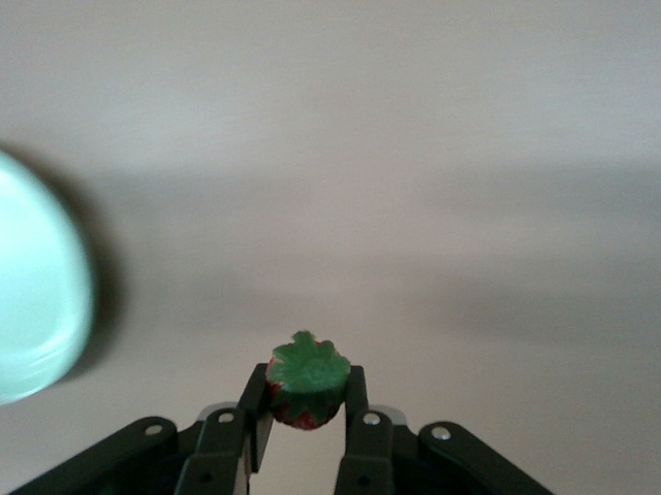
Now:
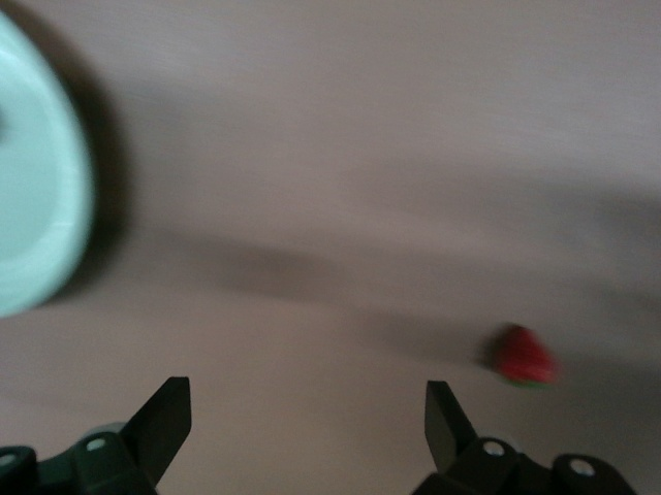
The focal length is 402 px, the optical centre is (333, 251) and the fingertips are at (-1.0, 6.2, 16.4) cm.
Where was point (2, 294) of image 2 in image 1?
[24, 379]
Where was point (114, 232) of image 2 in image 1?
[113, 307]
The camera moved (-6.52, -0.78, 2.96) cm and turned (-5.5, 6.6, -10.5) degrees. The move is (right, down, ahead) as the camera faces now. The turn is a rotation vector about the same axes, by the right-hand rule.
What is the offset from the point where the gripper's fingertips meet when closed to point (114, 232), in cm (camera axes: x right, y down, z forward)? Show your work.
Same point in image 1: (113, 307)
Lens distortion: small
With the camera's turn undone = (113, 307) rotated by (5.5, -6.6, 10.5) degrees = (46, 223)
Disparity in x = 46 − 114 = -68 px
Pixels from centre = 46 − 333 = -287 px
Depth = (focal length × move right − pixels from centre × move ahead) ÷ disparity = (402 × (-6.52) − (-287) × 2.96) ÷ (-68) = (-2621.04 − (-849.52)) ÷ (-68) = -1771.52 ÷ (-68) = 26.1 cm
Right of the camera ≈ -14.5 cm
Down from the camera ≈ -1.3 cm
Offset = (right, down, depth) − fingertips = (-14.5, -1.3, 26.1) − (-1.0, 6.2, 16.4) = (-13.5, -7.5, 9.7) cm
Between the fingers? no
